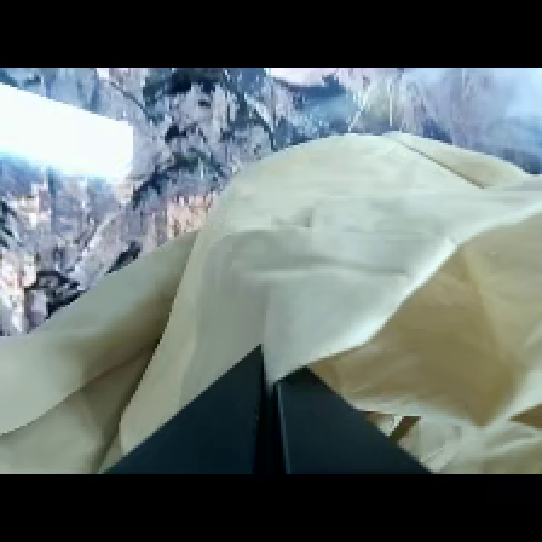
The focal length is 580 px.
The range from the camera to the spot at (x=122, y=252) is 12 inches.
The spot at (x=148, y=192) sits 13 inches from the camera.
Along the camera's viewing axis, the spot at (x=49, y=182) is 11 inches out.
The spot at (x=136, y=216) appears at a camera distance of 12 inches.
The distance of the spot at (x=122, y=252) from the spot at (x=49, y=182) is about 2 inches.
Comparing how far the spot at (x=81, y=165) and the spot at (x=286, y=139) are from the camera, the farther is the spot at (x=286, y=139).
The distance from the spot at (x=81, y=165) to the spot at (x=286, y=139) is 6 inches.
